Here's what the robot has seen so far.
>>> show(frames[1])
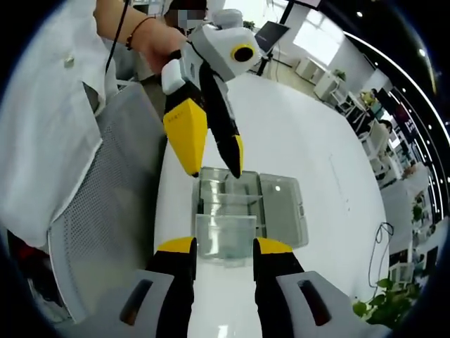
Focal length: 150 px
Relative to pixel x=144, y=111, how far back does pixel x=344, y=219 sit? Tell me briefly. The gap is 11.5 cm.
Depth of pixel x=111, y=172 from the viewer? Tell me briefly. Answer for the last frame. Estimated at 18.6 cm.
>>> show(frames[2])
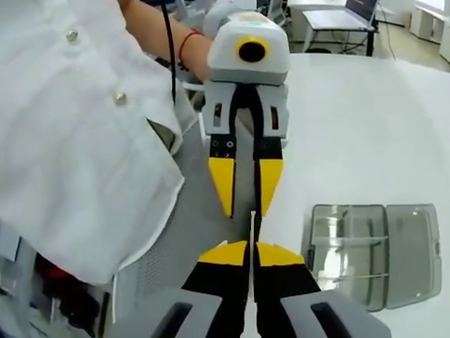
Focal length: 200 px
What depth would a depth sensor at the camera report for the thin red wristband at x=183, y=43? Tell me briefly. The depth is 22.9 cm.
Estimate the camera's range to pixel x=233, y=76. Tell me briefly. It's roughly 17.3 cm from the lens.
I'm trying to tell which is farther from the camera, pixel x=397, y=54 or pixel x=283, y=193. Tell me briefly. Looks like pixel x=397, y=54.
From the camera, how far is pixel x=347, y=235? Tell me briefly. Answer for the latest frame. Estimated at 25.5 cm.
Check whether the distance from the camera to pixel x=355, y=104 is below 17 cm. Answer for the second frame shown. No
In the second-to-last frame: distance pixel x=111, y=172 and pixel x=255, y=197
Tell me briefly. My estimate is 25.7 cm.
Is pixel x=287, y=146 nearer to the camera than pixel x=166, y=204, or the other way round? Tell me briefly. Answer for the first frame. The closer one is pixel x=166, y=204.
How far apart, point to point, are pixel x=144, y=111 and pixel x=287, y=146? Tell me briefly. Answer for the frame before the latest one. roughly 41.0 cm
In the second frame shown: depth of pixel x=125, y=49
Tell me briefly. Close to 17.1 cm.
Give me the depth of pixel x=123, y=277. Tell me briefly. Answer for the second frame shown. Roughly 17.5 cm from the viewpoint.
